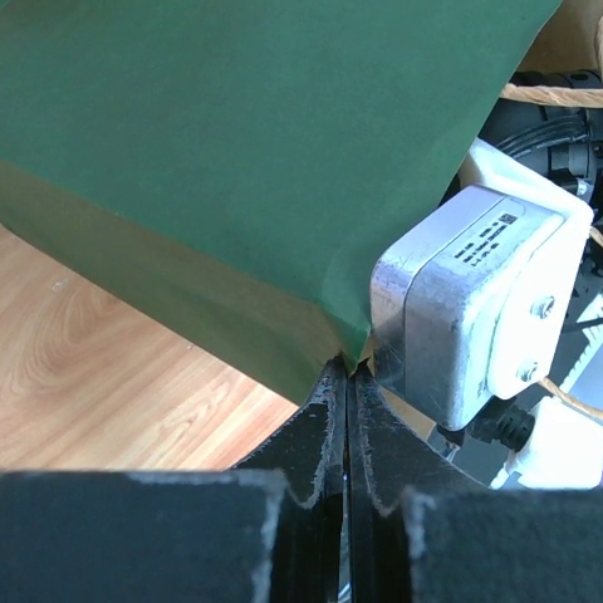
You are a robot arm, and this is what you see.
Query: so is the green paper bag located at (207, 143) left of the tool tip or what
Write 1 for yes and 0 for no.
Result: 1
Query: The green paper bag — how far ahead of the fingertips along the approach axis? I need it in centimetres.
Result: 4.4 centimeters
